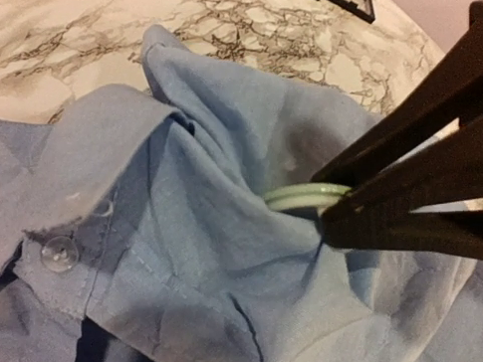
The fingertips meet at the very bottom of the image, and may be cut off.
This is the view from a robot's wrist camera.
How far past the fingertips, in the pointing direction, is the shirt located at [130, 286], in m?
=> That'd be 0.005 meters.
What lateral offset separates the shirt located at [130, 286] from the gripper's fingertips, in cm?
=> 3.7 centimeters left to line up with the shirt located at [130, 286].
